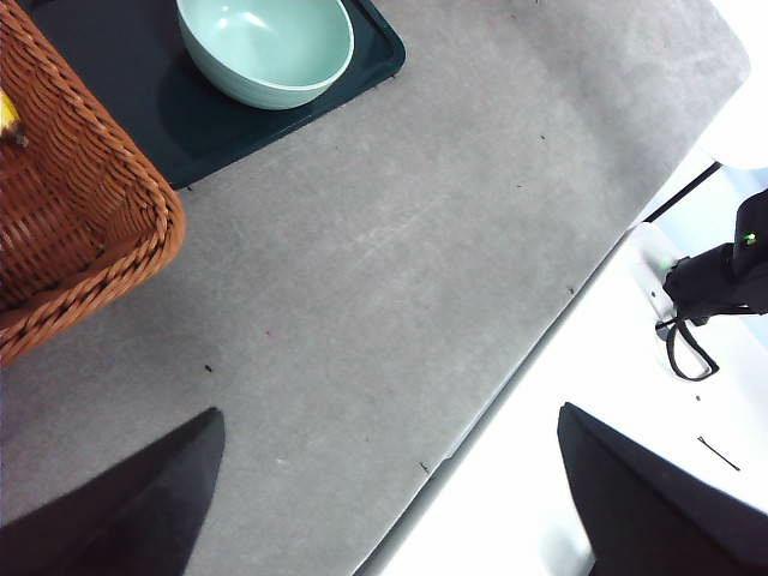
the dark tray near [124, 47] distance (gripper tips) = 37.0 cm.
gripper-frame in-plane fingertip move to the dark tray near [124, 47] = 18.6 cm left, 9.5 cm up.
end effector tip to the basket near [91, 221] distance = 27.3 cm.
